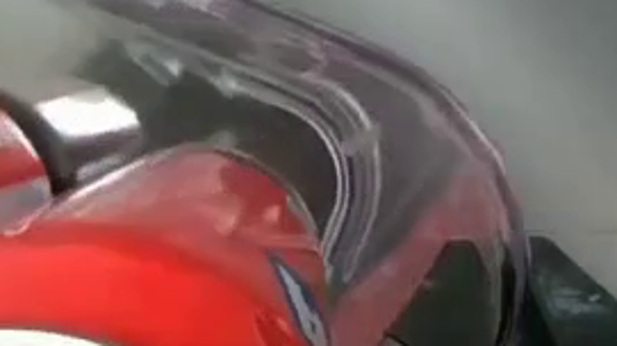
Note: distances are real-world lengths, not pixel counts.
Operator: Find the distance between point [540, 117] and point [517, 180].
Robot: Somewhere around 1.9 centimeters.
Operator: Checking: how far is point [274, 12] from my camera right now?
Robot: 19.1 centimeters from the camera.
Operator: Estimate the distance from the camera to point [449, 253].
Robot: The camera is 9.9 centimeters from point [449, 253].
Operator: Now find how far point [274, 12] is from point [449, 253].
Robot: Around 10.9 centimeters, point to point.
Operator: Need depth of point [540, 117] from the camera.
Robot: Somewhere near 19.7 centimeters.
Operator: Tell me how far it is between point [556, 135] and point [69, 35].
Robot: Around 13.2 centimeters.
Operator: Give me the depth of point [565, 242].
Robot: The camera is 20.2 centimeters from point [565, 242].
